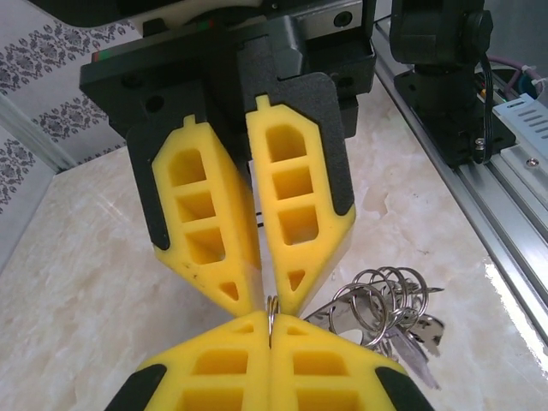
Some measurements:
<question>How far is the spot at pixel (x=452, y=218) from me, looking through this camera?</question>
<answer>about 328 mm</answer>
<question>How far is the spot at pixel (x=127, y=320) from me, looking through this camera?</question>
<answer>about 406 mm</answer>
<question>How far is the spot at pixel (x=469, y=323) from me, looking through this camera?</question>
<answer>about 266 mm</answer>
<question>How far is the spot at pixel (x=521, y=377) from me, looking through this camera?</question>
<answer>about 234 mm</answer>
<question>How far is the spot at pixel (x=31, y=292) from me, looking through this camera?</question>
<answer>about 517 mm</answer>
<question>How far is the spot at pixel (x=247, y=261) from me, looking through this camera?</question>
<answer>about 104 mm</answer>
